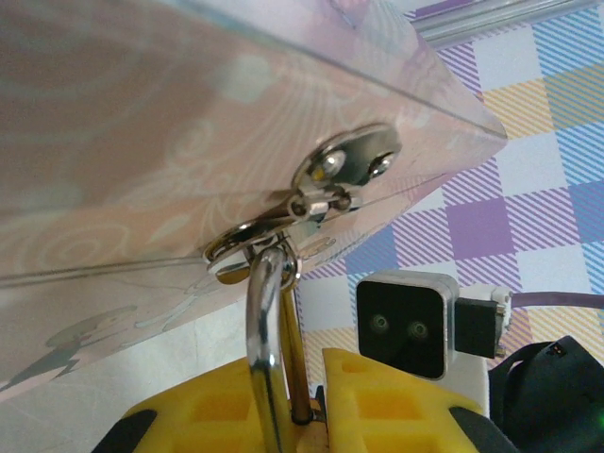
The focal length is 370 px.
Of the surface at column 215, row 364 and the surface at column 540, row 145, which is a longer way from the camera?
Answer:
surface at column 540, row 145
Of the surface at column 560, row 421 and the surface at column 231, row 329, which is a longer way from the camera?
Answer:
surface at column 231, row 329
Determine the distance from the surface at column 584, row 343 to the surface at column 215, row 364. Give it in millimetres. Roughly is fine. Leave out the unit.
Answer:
531
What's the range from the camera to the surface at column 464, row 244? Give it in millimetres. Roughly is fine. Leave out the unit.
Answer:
590
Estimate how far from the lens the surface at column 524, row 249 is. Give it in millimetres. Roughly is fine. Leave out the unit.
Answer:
564
